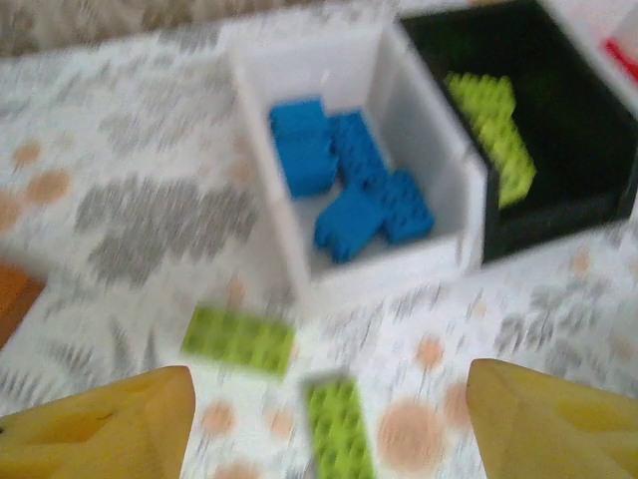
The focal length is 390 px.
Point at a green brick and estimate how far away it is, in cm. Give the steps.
Pixel: (339, 429)
Edges: (310, 434), (364, 425)
Size in pixels = sqrt((364 - 310)^2 + (434 - 425)^2) = 55 px
True size: about 3.2 cm
Depth = focal length * true size / size in pixels = 390 * 3.2 / 55 = 22.7 cm
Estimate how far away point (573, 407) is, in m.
0.07
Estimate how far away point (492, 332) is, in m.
0.26
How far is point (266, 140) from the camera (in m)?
0.22
